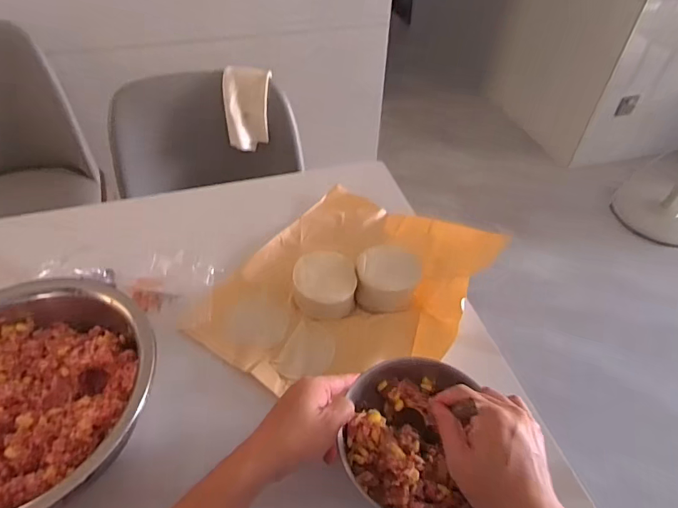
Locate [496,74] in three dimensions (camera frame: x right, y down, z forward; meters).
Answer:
(0.929, -1.058, 2.570)

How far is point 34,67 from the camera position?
44.75 inches

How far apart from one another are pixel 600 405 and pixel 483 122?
170.0 cm

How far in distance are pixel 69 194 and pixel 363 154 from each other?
1.014 metres

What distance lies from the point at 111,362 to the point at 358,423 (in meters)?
0.287

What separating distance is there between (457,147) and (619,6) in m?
1.104

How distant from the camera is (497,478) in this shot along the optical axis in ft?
1.170

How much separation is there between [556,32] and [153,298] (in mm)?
2270

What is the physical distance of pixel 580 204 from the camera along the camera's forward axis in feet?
7.269

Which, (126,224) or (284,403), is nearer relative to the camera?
(284,403)

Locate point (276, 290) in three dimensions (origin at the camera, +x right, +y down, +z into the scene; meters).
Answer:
(-0.093, 0.054, 0.645)

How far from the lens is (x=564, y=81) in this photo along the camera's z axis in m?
2.001

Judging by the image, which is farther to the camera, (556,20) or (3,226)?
(556,20)

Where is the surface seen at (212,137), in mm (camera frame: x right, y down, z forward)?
(-277, -255, 957)

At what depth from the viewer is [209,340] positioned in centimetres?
57.6

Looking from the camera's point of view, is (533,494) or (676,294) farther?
(676,294)

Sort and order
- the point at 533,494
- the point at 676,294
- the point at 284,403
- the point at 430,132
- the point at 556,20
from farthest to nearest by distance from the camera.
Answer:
the point at 430,132
the point at 556,20
the point at 676,294
the point at 284,403
the point at 533,494

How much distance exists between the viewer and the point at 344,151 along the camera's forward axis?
1760 millimetres

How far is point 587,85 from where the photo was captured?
6.095ft

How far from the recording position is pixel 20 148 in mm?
1251

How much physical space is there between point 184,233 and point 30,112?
0.762m

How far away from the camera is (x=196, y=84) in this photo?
0.901 m

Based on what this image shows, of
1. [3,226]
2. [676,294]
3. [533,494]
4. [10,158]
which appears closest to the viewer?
[533,494]
